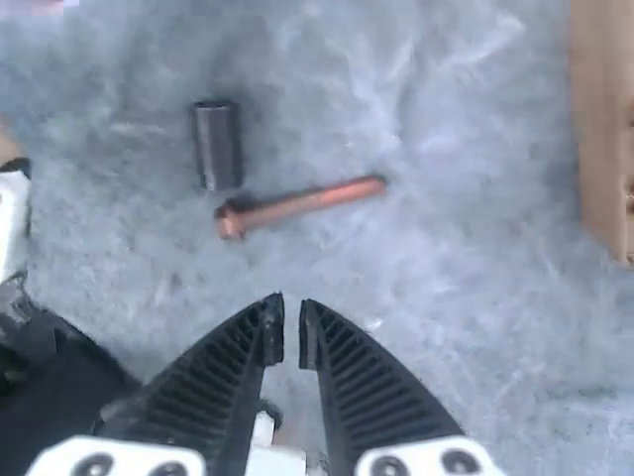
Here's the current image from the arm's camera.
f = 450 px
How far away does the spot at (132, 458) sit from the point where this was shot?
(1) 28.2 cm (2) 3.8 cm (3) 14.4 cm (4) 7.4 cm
(4) 7.4 cm
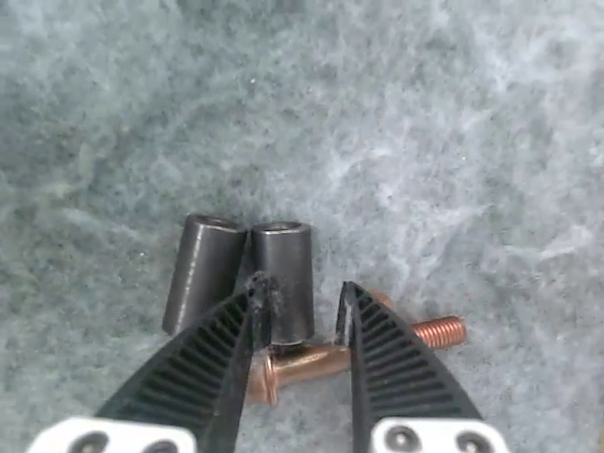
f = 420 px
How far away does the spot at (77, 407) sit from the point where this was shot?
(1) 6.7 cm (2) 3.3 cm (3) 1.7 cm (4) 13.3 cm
(4) 13.3 cm
